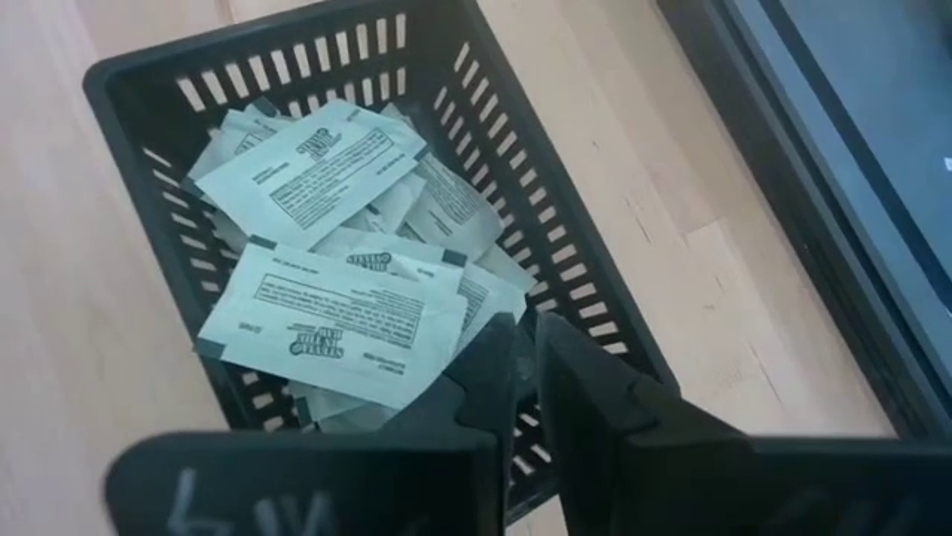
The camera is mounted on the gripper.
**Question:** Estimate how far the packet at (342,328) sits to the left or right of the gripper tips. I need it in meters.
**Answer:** 0.047 meters to the left.

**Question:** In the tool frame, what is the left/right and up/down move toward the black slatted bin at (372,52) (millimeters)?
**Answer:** Go 45 millimeters to the left and 66 millimeters up.

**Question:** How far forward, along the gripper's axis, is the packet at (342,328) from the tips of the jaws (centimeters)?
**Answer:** 2.4 centimeters more.

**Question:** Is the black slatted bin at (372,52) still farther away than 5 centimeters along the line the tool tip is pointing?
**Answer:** yes

